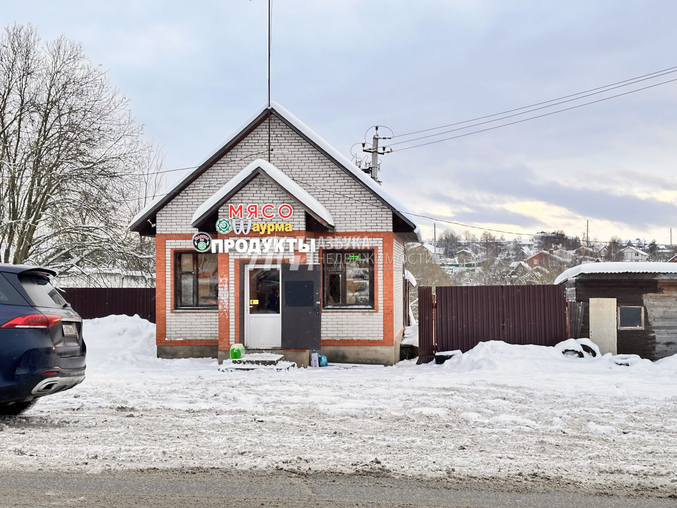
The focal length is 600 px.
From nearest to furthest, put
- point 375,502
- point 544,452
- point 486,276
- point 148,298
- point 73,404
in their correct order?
point 375,502, point 544,452, point 73,404, point 148,298, point 486,276

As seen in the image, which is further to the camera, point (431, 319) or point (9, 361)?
point (431, 319)

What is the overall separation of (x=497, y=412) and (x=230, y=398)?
381 centimetres

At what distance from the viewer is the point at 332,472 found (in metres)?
5.17

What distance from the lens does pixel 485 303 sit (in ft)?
47.6

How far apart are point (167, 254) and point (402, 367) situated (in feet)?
20.2

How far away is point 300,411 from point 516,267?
2573 inches

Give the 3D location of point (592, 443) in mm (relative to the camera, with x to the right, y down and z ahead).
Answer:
(2703, 2015, 6418)

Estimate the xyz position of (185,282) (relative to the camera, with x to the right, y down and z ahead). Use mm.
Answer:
(-3709, 689, 14617)

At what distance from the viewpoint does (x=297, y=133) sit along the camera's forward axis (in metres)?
14.5

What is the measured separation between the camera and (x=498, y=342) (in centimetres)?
1377

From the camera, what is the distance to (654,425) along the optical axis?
7.36 meters

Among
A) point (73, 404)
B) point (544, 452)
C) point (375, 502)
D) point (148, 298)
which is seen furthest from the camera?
point (148, 298)

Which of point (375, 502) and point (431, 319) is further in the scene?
point (431, 319)

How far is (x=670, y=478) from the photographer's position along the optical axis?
5117 mm

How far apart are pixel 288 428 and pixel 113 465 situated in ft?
7.15

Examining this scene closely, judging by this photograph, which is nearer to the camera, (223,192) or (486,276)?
(223,192)

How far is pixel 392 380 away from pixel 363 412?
338cm

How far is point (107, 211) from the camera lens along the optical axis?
2088 cm

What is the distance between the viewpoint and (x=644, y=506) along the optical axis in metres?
4.45

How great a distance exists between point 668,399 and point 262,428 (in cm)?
642

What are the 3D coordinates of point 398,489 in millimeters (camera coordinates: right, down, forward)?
(474, 1853, 4750)

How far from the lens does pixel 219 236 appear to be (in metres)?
13.5
